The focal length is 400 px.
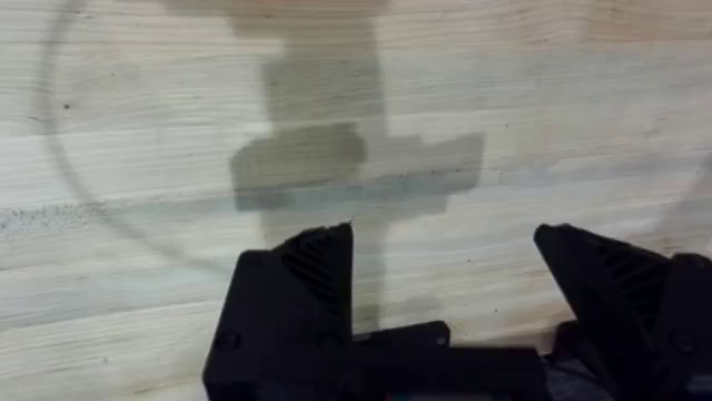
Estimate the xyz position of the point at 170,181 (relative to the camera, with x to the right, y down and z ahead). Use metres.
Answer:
(-0.125, -0.016, 0.279)

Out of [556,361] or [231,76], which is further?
[556,361]

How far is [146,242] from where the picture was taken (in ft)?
0.957

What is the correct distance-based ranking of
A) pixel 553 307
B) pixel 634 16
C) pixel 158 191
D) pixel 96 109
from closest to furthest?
pixel 96 109
pixel 158 191
pixel 634 16
pixel 553 307

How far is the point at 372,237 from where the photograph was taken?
1.091 ft

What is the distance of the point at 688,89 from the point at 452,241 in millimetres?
238

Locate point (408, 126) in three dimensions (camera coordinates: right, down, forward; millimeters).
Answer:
(42, -58, 302)

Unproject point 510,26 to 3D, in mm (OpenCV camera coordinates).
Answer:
(112, -127, 289)

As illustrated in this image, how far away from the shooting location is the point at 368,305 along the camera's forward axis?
359 millimetres

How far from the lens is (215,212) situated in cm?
29.4

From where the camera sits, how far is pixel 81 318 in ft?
0.993

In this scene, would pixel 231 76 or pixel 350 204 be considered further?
pixel 350 204

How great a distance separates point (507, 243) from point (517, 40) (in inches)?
6.74

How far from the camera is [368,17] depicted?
0.267m

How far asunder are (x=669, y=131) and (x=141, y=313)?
46.9cm

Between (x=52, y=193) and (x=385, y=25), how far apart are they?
245 mm

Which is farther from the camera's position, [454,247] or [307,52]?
[454,247]

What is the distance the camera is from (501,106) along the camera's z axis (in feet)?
1.025

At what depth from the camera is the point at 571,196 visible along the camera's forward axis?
362mm

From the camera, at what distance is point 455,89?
299 mm

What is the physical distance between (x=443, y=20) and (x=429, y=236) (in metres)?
0.167

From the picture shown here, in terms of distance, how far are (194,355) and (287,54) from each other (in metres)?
0.253

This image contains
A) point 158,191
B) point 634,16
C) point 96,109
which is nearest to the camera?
point 96,109
